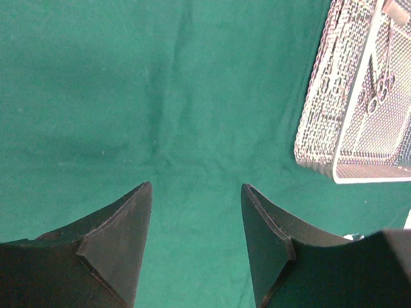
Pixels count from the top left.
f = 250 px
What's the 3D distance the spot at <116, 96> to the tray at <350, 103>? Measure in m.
0.238 metres
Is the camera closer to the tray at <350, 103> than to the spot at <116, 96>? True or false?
False
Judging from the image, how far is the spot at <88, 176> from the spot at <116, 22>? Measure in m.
0.127 metres
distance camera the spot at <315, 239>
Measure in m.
0.068 metres
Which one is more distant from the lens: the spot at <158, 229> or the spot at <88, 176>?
The spot at <158, 229>
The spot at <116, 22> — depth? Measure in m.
0.192 metres
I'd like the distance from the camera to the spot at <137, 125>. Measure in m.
0.224 metres
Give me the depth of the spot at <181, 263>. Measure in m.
0.300 metres
